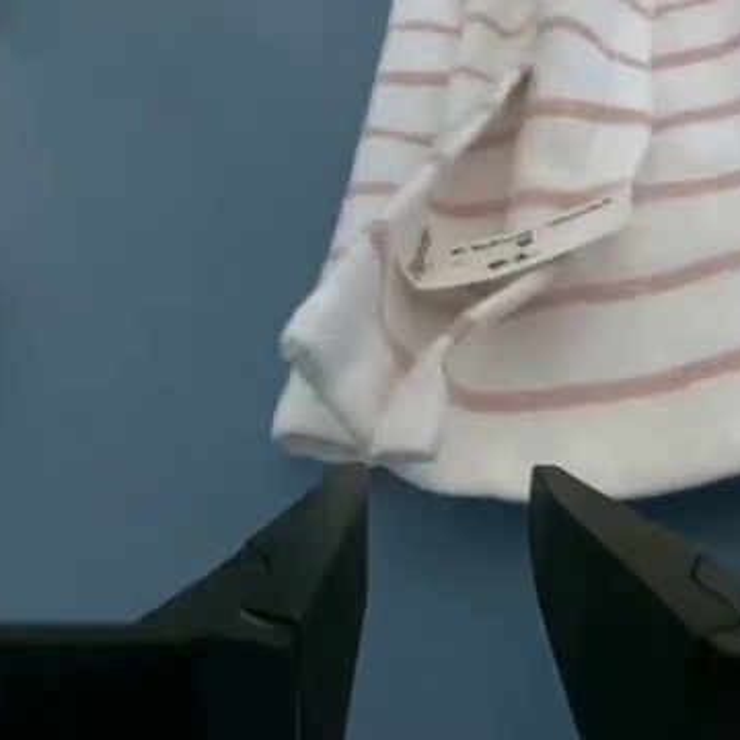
[request] The small white label located at (x=512, y=245), left or right of the fingertips, and how much?
A) left by 2.0 cm
B) right by 2.0 cm
[reply] B)
[request] I'd like the distance from the camera to the small white label located at (x=512, y=245).
A) 29.7 cm
B) 9.7 cm
C) 5.5 cm
D) 16.9 cm
[reply] D)
[request] What's the gripper-frame vertical offset between the gripper's line and the small white label located at (x=512, y=245)?
A) down by 2.6 cm
B) up by 2.6 cm
[reply] B)
